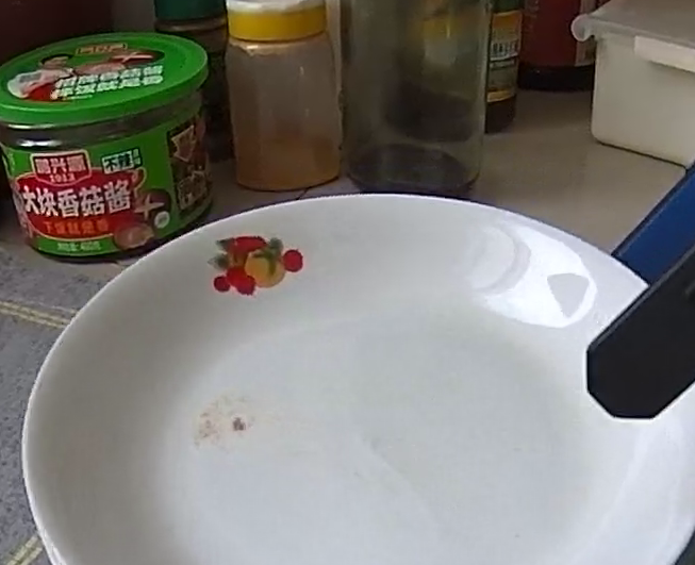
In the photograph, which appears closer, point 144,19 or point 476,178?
point 476,178

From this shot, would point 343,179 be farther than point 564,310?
Yes

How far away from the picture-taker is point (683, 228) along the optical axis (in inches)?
9.06

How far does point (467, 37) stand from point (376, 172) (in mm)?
79

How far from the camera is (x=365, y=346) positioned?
231 mm

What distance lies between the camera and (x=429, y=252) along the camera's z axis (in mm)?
252

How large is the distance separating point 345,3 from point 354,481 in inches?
9.29

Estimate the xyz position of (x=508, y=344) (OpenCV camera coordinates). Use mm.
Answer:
(47, 17, 231)

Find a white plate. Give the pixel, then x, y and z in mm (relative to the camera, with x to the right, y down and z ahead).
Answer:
(376, 481), at (7, 49, 192)

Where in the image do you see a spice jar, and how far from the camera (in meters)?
(285,87), 0.377 meters

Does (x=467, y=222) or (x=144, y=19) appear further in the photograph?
(x=144, y=19)

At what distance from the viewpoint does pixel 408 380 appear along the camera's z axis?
0.723ft

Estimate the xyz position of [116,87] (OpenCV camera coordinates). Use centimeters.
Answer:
(-9.8, -8.7, 32.8)

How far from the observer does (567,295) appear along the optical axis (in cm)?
23.1

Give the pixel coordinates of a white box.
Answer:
(674, 66)

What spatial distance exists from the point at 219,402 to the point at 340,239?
6.8 cm

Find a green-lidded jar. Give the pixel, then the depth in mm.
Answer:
(99, 146), 321 mm

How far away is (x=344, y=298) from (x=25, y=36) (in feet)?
0.850

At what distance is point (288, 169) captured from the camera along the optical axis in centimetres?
39.6

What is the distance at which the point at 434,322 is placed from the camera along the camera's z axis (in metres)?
0.241

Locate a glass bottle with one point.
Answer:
[413, 34]

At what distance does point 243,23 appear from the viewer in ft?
1.195
